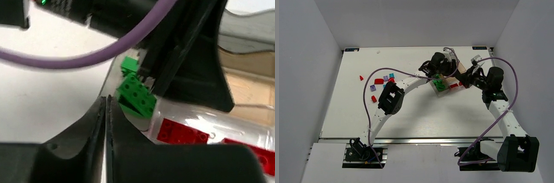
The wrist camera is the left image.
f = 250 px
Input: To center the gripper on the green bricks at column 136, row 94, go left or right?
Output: right
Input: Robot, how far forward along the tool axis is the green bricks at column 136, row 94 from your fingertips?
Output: roughly 11.7 centimetres
